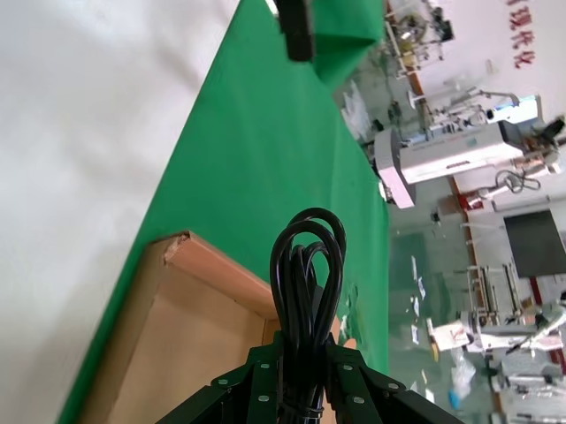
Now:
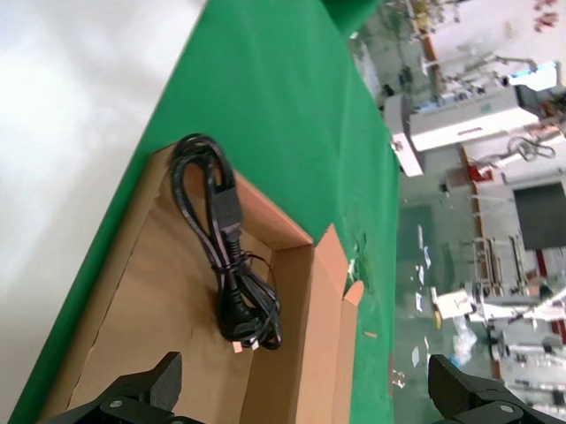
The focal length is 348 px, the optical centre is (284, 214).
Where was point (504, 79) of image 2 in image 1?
[489, 111]
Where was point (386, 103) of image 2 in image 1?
[376, 138]
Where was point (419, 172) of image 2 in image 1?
[410, 204]
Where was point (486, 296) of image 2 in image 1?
[483, 326]
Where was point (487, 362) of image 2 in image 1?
[487, 394]
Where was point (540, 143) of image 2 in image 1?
[526, 176]
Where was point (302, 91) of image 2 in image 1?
[293, 155]
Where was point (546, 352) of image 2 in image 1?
[546, 382]
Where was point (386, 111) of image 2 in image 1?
[377, 146]
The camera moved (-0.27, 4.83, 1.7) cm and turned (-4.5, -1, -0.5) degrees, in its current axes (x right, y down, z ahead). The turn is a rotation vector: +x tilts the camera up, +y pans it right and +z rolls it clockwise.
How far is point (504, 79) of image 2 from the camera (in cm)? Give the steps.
In image 1: (489, 111)
Lens distortion: small
With the camera's turn undone = (489, 111) rotated by (4.5, 1, 0.5) degrees = (504, 81)
Parallax in y = 81 − 79 = 2 px, too small to triangulate
Estimated depth ≈ 523.1 cm
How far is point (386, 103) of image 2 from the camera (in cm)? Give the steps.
In image 1: (376, 138)
Lens distortion: small
With the camera's turn undone = (376, 138) rotated by (4.5, 1, 0.5) degrees = (385, 109)
Parallax in y = 109 − 103 = 6 px, too small to triangulate
Estimated depth ≈ 288.3 cm
